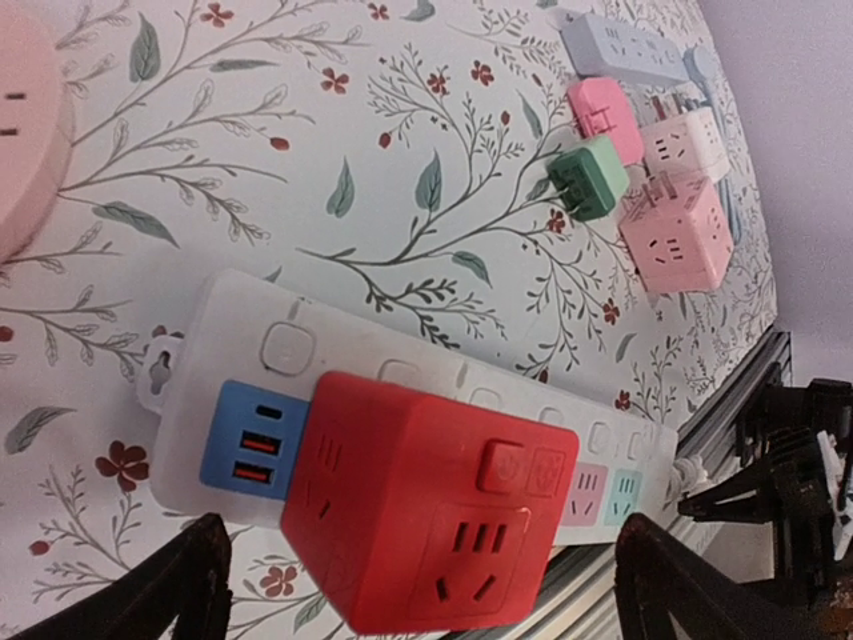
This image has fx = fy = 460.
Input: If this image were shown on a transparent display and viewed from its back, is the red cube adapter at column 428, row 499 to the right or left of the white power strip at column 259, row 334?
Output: left
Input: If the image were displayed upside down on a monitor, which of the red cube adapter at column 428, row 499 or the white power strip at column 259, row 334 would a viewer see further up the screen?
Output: the red cube adapter
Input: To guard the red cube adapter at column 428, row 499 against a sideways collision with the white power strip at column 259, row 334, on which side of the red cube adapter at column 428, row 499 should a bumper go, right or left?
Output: left
